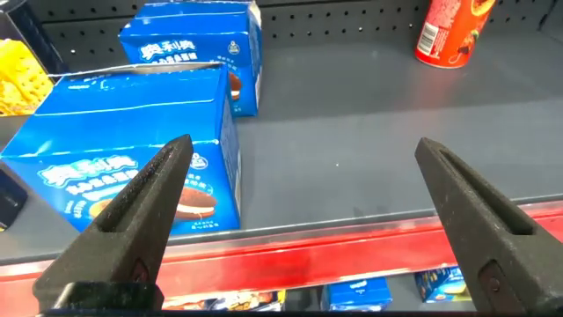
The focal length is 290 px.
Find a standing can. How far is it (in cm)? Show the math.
Position in the image: (449, 31)
Endpoints: (424, 20), (478, 38)
Apparent span = sqrt((478 - 424)^2 + (38 - 20)^2) = 57 px
Physical span ≈ 6.3 cm
Depth = focal length * physical span / apparent span = 290 * 6.3 / 57 = 32.1 cm
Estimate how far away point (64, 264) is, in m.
0.066
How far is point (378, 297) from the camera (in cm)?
42.1
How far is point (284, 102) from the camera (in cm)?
30.1
